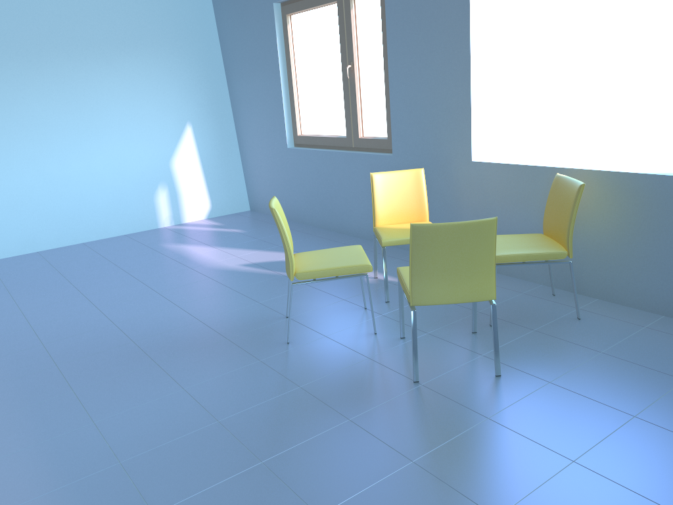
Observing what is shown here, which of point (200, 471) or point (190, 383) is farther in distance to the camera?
point (190, 383)

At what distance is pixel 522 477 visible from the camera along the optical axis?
6.10 ft

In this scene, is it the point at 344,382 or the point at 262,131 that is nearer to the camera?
the point at 344,382

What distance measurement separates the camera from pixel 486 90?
369 cm

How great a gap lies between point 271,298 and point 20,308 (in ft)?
5.49

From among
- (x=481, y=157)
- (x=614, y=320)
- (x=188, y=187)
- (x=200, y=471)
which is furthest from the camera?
(x=188, y=187)

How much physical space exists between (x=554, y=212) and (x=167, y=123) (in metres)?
4.09

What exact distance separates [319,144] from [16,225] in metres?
2.78

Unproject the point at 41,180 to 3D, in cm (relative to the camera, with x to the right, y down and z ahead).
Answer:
(-264, -64, 521)

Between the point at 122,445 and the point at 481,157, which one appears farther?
the point at 481,157

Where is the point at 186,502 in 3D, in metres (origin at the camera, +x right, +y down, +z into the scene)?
(-0.48, 0.80, 1.87)

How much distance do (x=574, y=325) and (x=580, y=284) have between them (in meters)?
0.45

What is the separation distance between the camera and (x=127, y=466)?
208 centimetres

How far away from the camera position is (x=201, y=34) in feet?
19.6

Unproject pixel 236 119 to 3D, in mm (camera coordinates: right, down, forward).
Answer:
(-1052, -1407, 6160)

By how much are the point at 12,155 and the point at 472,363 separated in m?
4.41

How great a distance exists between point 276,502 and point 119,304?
7.53ft

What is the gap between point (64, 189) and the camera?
532 centimetres

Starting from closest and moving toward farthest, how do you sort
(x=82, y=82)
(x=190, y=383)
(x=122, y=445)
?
(x=122, y=445) → (x=190, y=383) → (x=82, y=82)

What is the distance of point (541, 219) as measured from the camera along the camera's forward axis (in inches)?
134

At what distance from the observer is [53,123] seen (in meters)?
5.22

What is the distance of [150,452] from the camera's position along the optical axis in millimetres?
2153

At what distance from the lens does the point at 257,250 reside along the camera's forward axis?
475 centimetres
